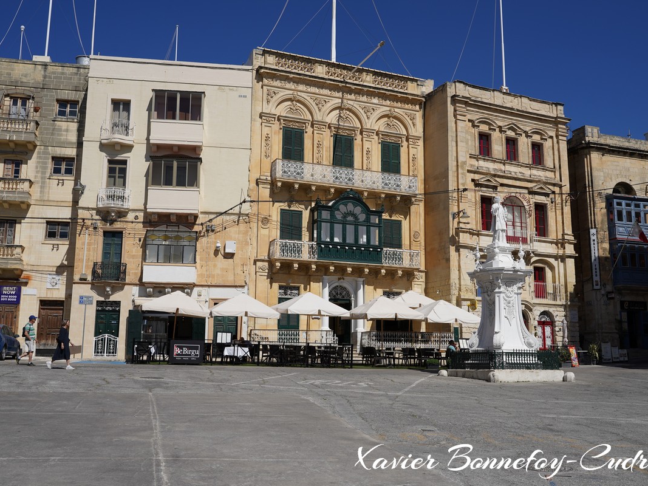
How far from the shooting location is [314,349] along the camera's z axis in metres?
24.2

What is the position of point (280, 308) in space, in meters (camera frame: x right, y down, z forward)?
(-1.69, 2.55, 25.21)

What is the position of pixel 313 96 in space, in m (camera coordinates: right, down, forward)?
(-0.55, -7.41, 32.69)

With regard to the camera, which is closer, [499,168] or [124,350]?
[124,350]

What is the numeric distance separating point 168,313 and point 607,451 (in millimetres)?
23314

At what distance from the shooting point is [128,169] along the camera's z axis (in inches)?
1167

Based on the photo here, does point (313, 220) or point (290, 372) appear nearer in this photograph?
point (290, 372)

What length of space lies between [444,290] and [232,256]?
34.8 ft

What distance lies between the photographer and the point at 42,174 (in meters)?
29.9

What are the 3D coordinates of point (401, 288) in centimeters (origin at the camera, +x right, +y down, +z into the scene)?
(395, 230, 3271)

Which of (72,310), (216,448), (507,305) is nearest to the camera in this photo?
(216,448)

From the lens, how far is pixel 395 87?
3462 cm

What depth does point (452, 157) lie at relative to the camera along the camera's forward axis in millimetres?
32990

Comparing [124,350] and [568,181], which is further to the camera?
[568,181]

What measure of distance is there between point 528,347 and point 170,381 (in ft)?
35.3

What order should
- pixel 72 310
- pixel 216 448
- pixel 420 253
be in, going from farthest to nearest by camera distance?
pixel 420 253
pixel 72 310
pixel 216 448

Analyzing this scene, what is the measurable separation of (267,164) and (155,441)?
79.2 ft

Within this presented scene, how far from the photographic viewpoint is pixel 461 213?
31959 millimetres

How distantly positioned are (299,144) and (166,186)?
22.8 feet

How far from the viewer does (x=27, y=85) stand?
99.4 feet

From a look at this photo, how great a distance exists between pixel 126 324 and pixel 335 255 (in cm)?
1006

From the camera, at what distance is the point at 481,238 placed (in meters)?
33.1

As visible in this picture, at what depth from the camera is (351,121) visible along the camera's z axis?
33.5 meters
